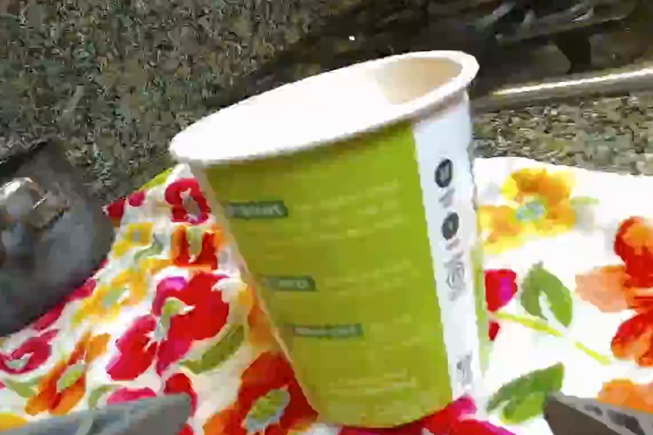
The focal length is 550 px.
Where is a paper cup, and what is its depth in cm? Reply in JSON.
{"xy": [338, 177], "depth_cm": 12.2}
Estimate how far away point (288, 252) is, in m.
0.134
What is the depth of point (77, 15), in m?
0.575
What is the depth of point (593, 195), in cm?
22.3
